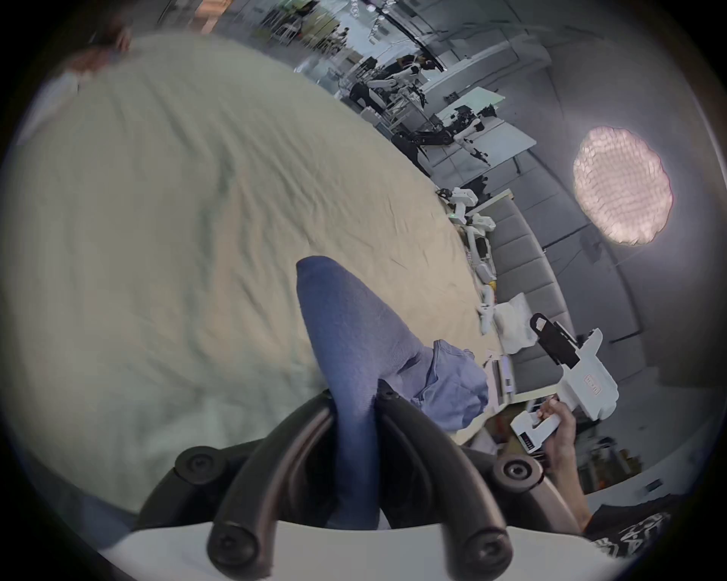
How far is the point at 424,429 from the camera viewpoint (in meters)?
0.064

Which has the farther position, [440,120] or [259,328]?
[440,120]

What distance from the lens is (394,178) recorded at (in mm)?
619

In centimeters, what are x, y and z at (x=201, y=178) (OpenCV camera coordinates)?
(-18.7, -13.0, 17.8)

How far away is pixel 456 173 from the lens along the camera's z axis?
8.755 ft

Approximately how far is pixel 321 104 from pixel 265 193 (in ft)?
1.755

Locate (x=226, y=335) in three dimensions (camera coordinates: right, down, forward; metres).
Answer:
(-0.118, 0.038, 0.158)

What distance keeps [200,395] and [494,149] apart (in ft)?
11.604

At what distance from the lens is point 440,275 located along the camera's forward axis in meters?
0.553

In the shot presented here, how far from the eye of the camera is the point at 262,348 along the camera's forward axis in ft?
0.583

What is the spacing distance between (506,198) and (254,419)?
1.536 meters

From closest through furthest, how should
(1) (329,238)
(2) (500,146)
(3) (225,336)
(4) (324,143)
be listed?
(3) (225,336) < (1) (329,238) < (4) (324,143) < (2) (500,146)

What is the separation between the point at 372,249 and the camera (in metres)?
0.363

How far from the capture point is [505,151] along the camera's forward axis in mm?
2045

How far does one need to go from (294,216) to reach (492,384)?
0.706 metres

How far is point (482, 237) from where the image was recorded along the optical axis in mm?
951

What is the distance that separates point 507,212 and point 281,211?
1.330 metres

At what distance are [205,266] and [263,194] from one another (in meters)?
0.127

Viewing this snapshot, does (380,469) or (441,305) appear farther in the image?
(441,305)

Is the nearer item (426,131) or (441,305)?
(441,305)

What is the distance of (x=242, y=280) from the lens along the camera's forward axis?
0.612 feet

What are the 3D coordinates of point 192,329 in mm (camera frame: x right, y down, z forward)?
(-140, 32, 138)

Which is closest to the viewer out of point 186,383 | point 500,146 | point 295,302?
point 186,383
